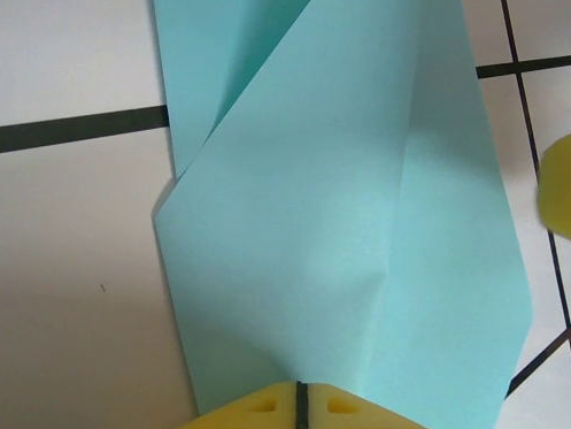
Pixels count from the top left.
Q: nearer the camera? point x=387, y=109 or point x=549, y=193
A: Point x=549, y=193
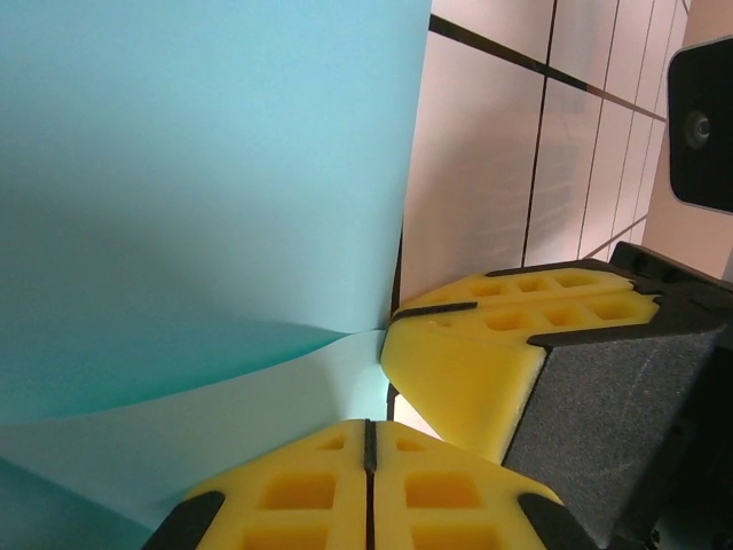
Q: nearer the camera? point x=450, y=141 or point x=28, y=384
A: Point x=28, y=384
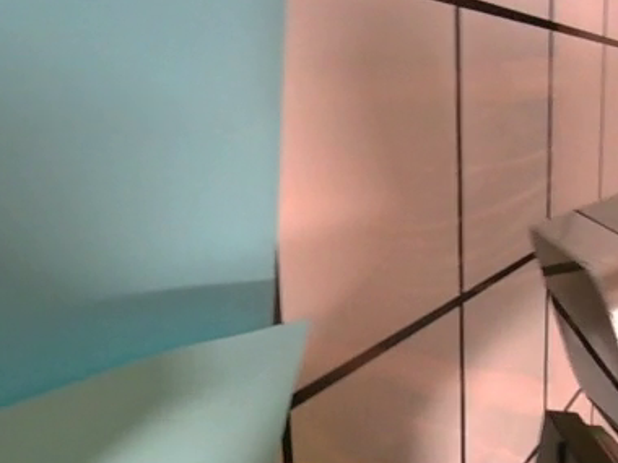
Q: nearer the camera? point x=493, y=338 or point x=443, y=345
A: Point x=443, y=345
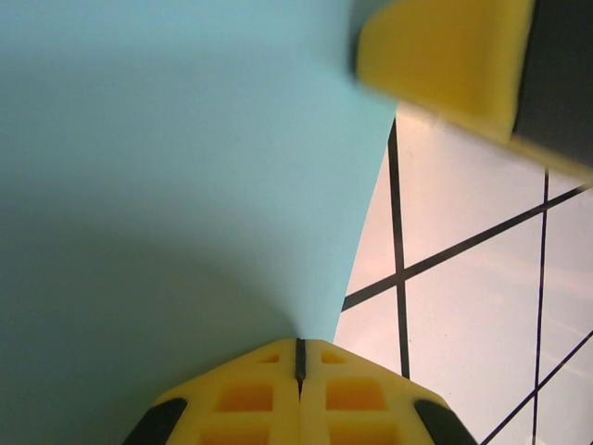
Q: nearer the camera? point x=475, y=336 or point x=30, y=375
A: Point x=30, y=375
